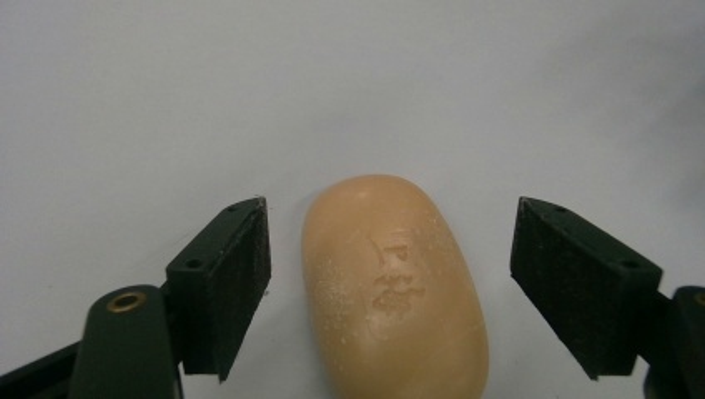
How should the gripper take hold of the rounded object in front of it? Gently, by its two long sides
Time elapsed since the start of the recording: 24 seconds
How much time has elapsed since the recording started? 24 seconds have elapsed since the recording started.
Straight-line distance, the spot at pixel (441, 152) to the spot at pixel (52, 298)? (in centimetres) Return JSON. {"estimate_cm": 17.6}
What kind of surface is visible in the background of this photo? The background is a plain, pale grey or white surface.
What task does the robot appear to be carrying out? Grasping a rounded object
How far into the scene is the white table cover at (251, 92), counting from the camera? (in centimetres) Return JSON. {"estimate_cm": 19.9}
